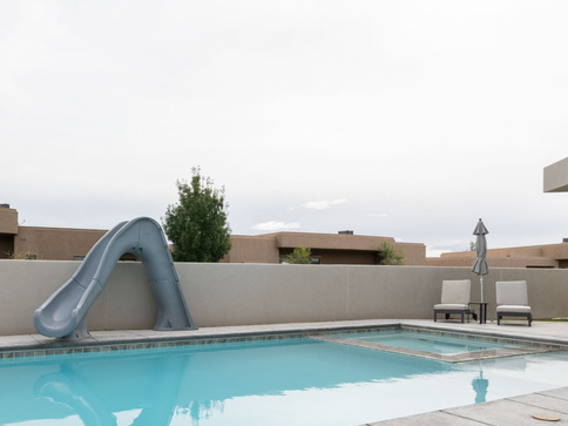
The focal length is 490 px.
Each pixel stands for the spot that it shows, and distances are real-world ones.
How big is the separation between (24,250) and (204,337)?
18089 millimetres

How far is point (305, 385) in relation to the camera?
5.89 m

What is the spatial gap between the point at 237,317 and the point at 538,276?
9.17m

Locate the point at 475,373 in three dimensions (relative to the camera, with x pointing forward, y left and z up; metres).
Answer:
(6.91, -2.52, -2.21)

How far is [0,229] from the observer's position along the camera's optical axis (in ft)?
70.1

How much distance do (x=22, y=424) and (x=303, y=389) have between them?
3.15 m

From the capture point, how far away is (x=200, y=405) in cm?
484

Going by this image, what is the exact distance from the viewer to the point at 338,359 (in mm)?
7810

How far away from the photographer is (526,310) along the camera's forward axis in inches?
453

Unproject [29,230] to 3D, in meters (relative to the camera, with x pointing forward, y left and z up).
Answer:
(23.00, 12.88, -0.84)

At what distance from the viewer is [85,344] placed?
7.33 m

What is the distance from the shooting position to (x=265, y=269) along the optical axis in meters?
11.4

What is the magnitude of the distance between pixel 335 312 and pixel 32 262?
7.15 m

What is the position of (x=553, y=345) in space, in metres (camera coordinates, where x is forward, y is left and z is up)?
(9.11, -4.50, -2.36)

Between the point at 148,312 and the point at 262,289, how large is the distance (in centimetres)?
280

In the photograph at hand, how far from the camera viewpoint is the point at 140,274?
9501 mm

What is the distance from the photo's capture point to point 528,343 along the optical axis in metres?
9.34
